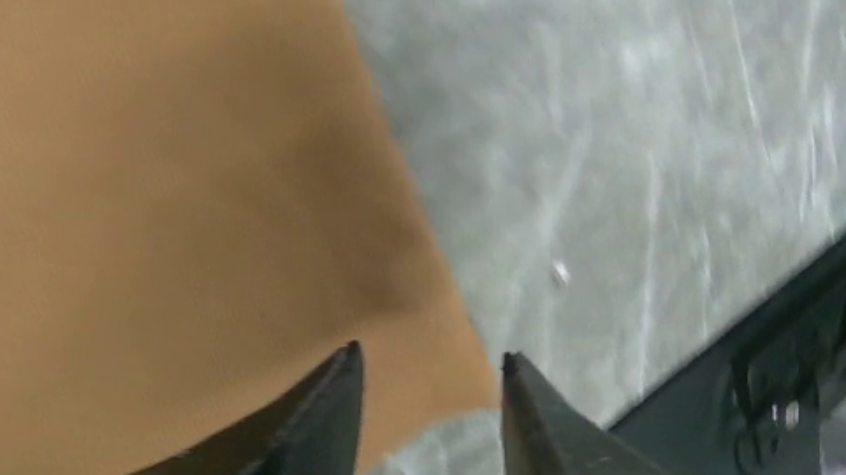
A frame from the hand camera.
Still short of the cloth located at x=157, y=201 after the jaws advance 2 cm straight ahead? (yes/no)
Yes.

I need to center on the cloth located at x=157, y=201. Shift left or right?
left

